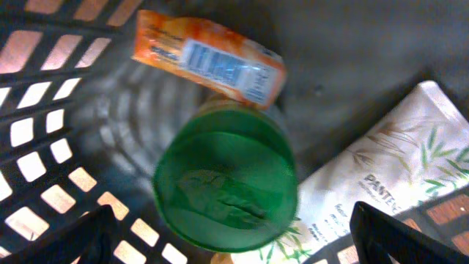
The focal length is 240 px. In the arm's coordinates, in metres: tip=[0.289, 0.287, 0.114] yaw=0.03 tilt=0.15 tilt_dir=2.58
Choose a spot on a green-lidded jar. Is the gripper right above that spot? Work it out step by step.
Green-lidded jar: at (225, 182)
Going straight down, the gripper lands at: (235, 202)
Offset right in the picture ≈ -0.005 m
Offset up in the picture ≈ 0.010 m
Picture right, in the arm's axes = (cos(yaw), sin(yaw)) = (cos(0.03), sin(0.03)) = (1.000, 0.030)
Picture up, in the arm's axes = (-sin(yaw), cos(yaw)) = (-0.030, 1.000)
Move = offset right × picture right + offset up × picture up = -0.005 × (1.000, 0.030) + 0.010 × (-0.030, 1.000) = (-0.005, 0.010) m
New position = tip + move = (0.289, 0.287) + (-0.005, 0.010) = (0.284, 0.297) m
Length of the move = √((-0.005)² + 0.010²) = 0.011 m
Lined up (within 0.02 m)? 0.011 < 0.02, so yes
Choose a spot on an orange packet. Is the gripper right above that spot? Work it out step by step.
Orange packet: at (187, 46)
Going straight down, the gripper lands at: (235, 202)
Offset right in the picture ≈ -0.026 m
Offset up in the picture ≈ 0.063 m
Picture right, in the arm's axes = (cos(yaw), sin(yaw)) = (cos(0.03), sin(0.03)) = (1.000, 0.030)
Picture up, in the arm's axes = (-sin(yaw), cos(yaw)) = (-0.030, 1.000)
Move = offset right × picture right + offset up × picture up = -0.026 × (1.000, 0.030) + 0.063 × (-0.030, 1.000) = (-0.028, 0.062) m
New position = tip + move = (0.289, 0.287) + (-0.028, 0.062) = (0.261, 0.349) m
Length of the move = √((-0.028)² + 0.062²) = 0.068 m
Lined up (within 0.02 m)? 0.068 ≥ 0.02, so no
